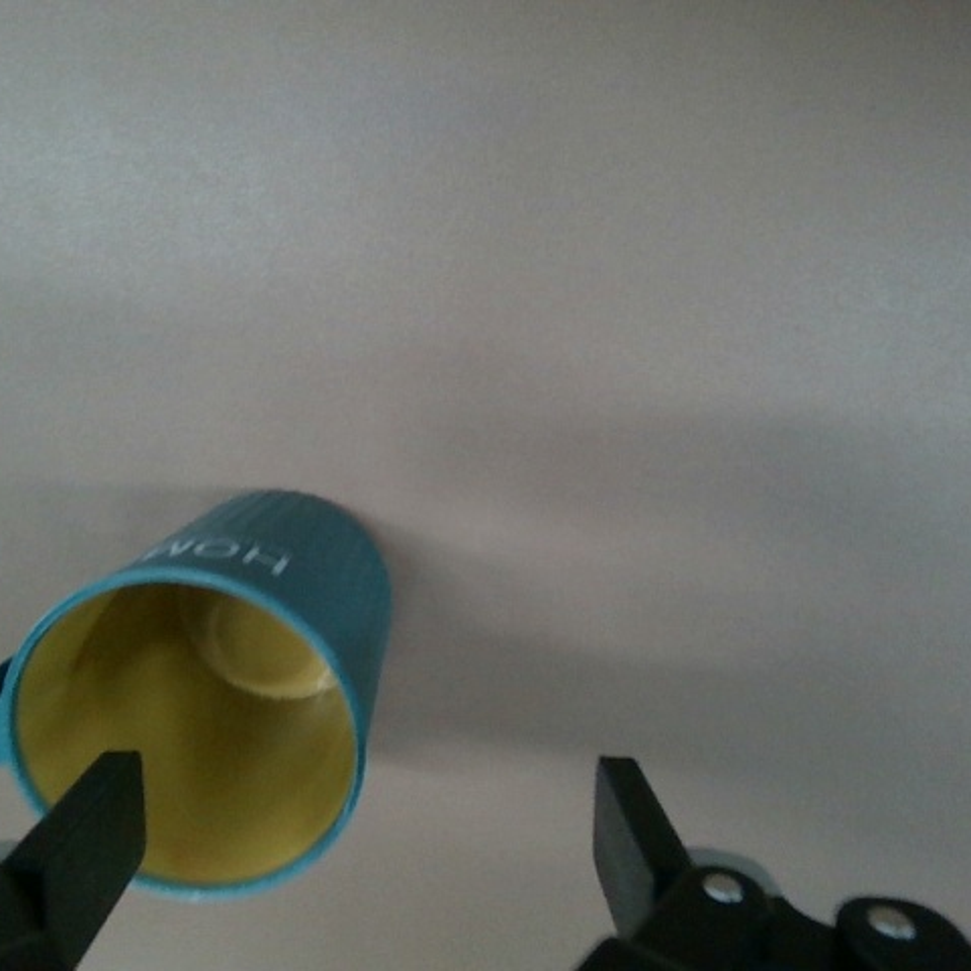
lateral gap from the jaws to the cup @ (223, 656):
5.7cm left
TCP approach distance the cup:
10.0cm
